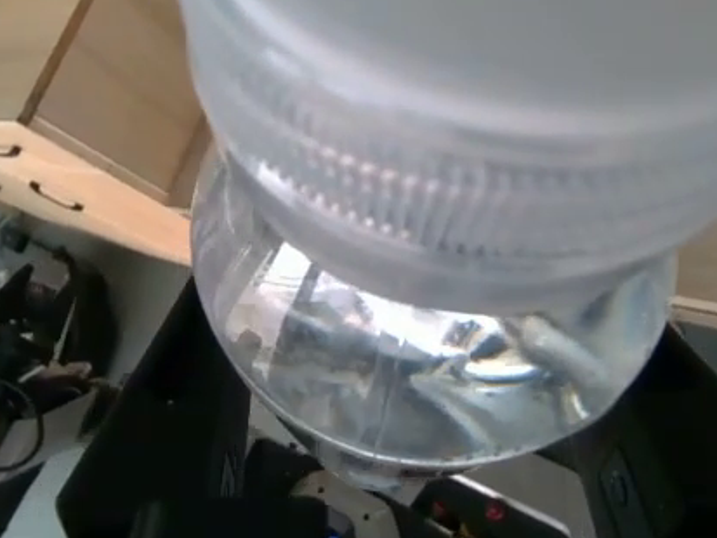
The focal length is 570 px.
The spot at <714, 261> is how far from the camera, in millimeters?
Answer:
543
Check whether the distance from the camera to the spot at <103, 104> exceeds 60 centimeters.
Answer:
yes
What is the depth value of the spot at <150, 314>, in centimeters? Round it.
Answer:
190
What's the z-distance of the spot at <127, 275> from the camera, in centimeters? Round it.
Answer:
203
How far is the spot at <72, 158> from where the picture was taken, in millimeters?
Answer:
856
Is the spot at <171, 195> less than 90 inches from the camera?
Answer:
yes
